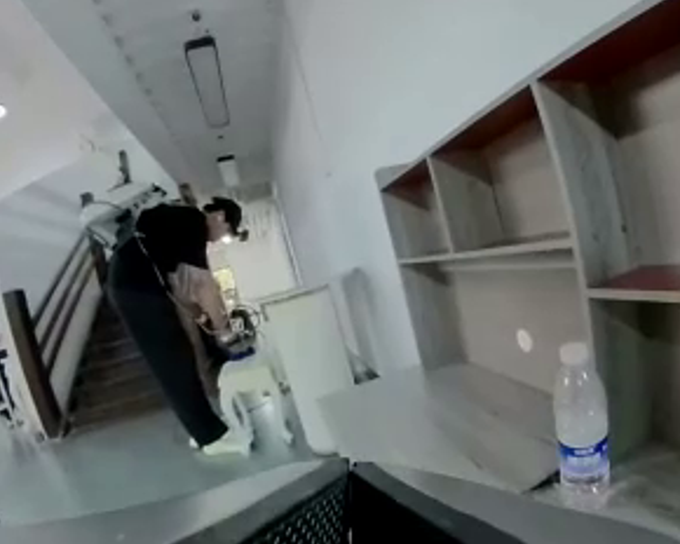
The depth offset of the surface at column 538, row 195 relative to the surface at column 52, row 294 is -2316 millimetres.
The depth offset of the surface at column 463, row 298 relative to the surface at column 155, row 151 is -2394 millimetres.
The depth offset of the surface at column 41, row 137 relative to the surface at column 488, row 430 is 2488 millimetres.
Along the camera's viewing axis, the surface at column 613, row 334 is 375 millimetres out.
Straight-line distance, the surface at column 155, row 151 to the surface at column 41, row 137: 1411 millimetres.
